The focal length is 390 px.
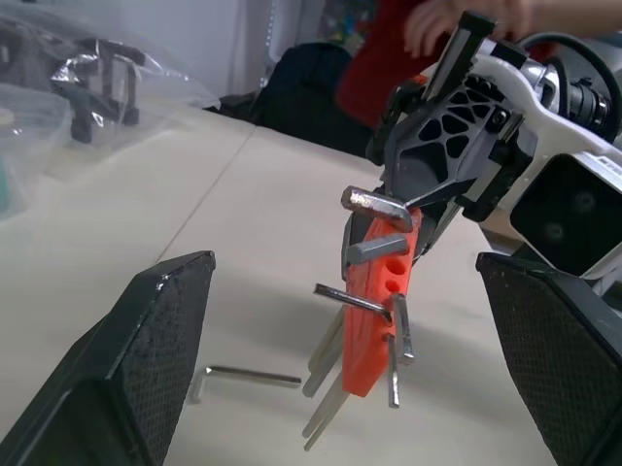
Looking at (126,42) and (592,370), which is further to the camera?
(126,42)

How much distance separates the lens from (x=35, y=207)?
1.088ft

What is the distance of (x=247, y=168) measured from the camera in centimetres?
52.1

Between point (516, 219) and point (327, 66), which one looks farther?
point (327, 66)

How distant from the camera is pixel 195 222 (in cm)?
38.4

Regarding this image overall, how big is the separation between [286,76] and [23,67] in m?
0.480

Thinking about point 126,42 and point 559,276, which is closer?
point 559,276

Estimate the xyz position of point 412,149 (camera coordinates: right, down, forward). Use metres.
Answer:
(0.034, -0.029, 0.130)

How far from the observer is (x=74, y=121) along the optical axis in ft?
1.316

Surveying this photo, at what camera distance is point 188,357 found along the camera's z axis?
3.17 inches

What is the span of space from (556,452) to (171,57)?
1.968 ft

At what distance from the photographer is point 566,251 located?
15.3 cm

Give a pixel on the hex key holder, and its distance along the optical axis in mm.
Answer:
(373, 319), 100 mm

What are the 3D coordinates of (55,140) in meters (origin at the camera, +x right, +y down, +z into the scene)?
(-0.240, -0.090, 0.354)

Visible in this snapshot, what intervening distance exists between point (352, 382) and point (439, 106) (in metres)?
0.101

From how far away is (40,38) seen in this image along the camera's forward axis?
1.384 ft

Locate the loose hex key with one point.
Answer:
(248,377)

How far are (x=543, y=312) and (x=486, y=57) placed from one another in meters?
0.120

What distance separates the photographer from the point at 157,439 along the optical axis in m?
0.066
